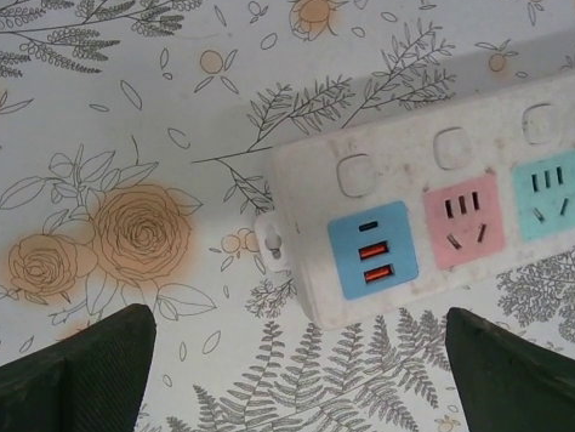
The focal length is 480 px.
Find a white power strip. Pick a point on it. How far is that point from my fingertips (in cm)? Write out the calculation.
Where the fingertips would meet: at (297, 315), depth ≈ 14.9 cm
White power strip: at (375, 221), depth ≈ 19.1 cm
Ahead = object depth - fingertip depth = 19.1 - 14.9 = 4.2 cm
Right of the fingertips ≈ 3.2 cm
Down from the fingertips ≈ -3.3 cm
Distance = sqrt(ahead^2 + right^2 + down^2) = sqrt(4.2^2 + 3.2^2 + (-3.3)^2) = 6.2 cm
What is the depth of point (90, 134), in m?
0.191
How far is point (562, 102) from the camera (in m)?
0.199
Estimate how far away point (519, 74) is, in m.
0.226
